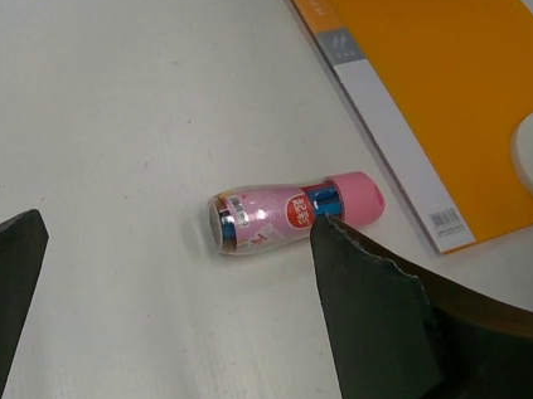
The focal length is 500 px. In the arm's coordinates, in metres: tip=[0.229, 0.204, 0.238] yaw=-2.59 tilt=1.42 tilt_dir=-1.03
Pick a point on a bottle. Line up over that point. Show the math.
Bottle: pixel (252, 219)
Going straight down, the gripper lands at: (164, 357)
Gap right in the image ≈ 0.058 m
Gap up in the image ≈ 0.084 m
Image right, in the arm's axes = (cos(yaw), sin(yaw)) = (cos(-2.59), sin(-2.59)) = (-0.852, -0.524)
Image up, in the arm's axes = (-sin(yaw), cos(yaw)) = (0.524, -0.852)
Move = gap right · image right + gap up · image up = 0.058 · (-0.852, -0.524) + 0.084 · (0.524, -0.852) = (-0.005, -0.102) m
Target = tip + move = (0.229, 0.204) + (-0.005, -0.102) = (0.224, 0.102) m
Distance to move = √((-0.005)² + (-0.102)²) = 0.102 m
Already lined up (within 0.02 m)? 0.102 ≥ 0.02, so no
